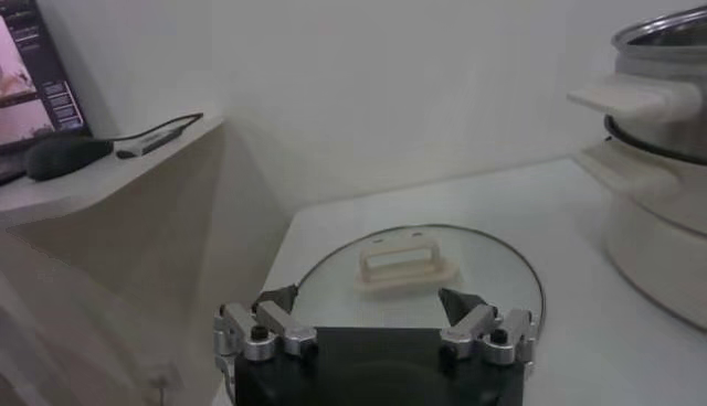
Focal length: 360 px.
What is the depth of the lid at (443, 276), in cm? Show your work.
Physical span ≈ 27.0 cm
Edges: (306, 276), (536, 276)
Span in pixels = 536 - 306 = 230 px
Distance from the camera = focal length · physical span / span in pixels = 360 · 27.0 / 230 = 42.3 cm
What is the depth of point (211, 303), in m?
0.792
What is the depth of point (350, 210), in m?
0.621
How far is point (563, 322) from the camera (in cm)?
32.8
